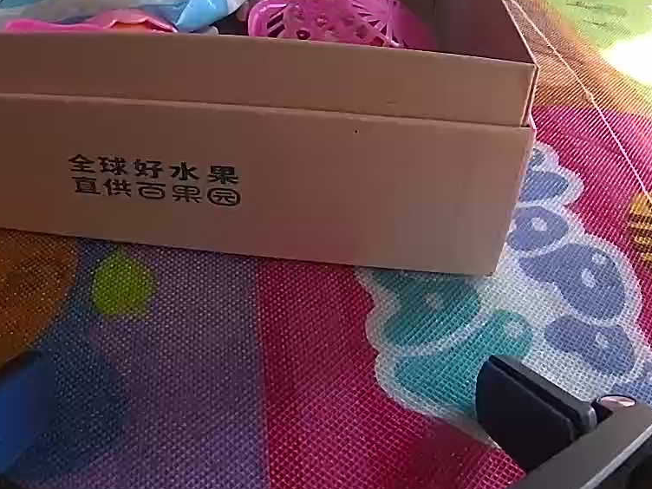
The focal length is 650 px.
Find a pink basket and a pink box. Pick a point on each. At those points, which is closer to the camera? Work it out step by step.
Pink basket: at (344, 9), depth ≈ 21.0 cm
Pink box: at (205, 142), depth ≈ 16.6 cm
Comparison: 16.6 < 21.0
Answer: pink box
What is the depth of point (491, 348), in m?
0.163
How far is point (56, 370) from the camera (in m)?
0.158
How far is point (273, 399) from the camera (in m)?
0.152
